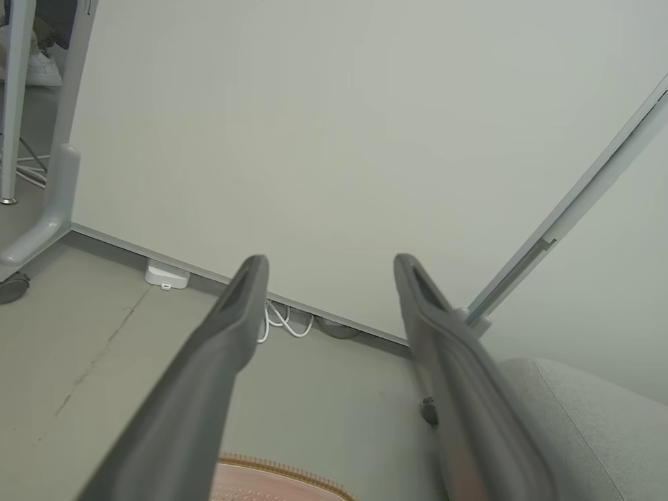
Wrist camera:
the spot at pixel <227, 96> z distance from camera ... 601 millimeters.
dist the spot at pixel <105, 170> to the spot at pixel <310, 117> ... 417 millimeters.
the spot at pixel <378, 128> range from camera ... 642 millimeters.
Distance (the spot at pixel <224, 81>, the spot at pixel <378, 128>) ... 292 millimeters.
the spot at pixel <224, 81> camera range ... 589 millimeters.
